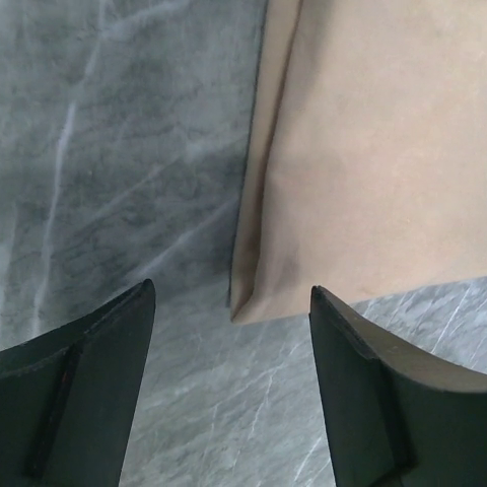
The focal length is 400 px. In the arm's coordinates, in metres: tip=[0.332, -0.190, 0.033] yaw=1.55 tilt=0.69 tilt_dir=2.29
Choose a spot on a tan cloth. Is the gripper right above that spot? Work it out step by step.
Tan cloth: at (421, 151)
Going straight down, the gripper lands at: (205, 268)
Gap right in the picture ≈ 0.113 m
Gap up in the picture ≈ 0.039 m
Picture right, in the arm's axes = (cos(yaw), sin(yaw)) = (cos(1.55), sin(1.55)) = (0.021, 1.000)
Picture up, in the arm's axes = (-sin(yaw), cos(yaw)) = (-1.000, 0.021)
Move = gap right · picture right + gap up · picture up = 0.113 · (0.021, 1.000) + 0.039 · (-1.000, 0.021) = (-0.037, 0.114) m
Goal = tip + move = (0.332, -0.190) + (-0.037, 0.114) = (0.295, -0.076) m
Length of the move = √((-0.037)² + 0.114²) = 0.120 m
Lined up (within 0.02 m)? 0.120 ≥ 0.02, so no
